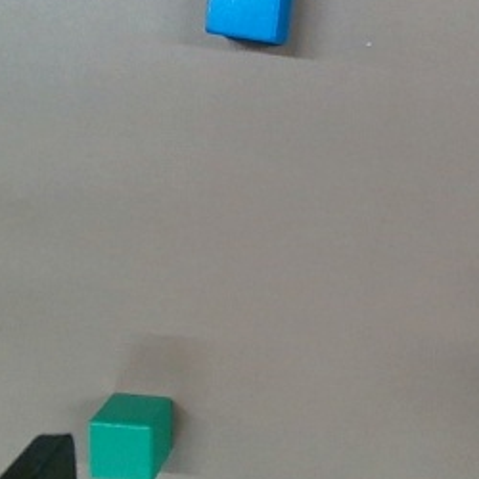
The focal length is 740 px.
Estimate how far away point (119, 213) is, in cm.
57.4
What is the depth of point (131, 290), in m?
0.58
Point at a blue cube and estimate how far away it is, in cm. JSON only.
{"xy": [250, 2], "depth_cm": 49.4}
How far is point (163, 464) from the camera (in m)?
0.61
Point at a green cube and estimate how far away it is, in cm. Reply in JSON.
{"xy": [131, 439], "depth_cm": 55.4}
